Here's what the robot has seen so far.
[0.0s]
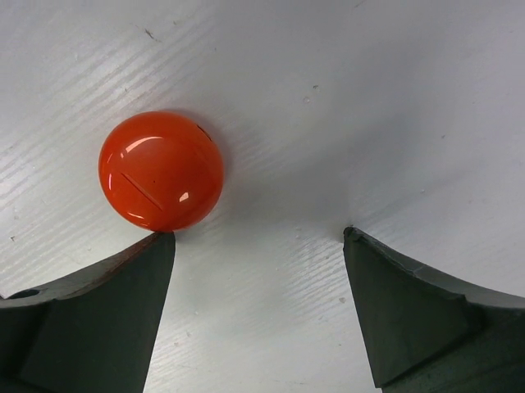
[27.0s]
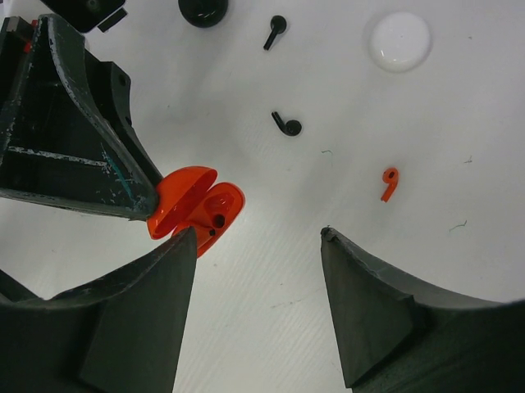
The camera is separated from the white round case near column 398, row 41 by 273 mm.
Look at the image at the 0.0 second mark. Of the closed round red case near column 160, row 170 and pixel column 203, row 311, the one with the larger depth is pixel column 203, row 311.
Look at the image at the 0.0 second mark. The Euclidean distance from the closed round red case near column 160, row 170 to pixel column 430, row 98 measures 110 mm.
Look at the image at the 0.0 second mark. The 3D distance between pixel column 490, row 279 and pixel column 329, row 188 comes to 97 mm.
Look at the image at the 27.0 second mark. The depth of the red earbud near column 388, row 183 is 290 mm.
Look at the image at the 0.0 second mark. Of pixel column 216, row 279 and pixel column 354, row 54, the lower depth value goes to pixel column 354, row 54.
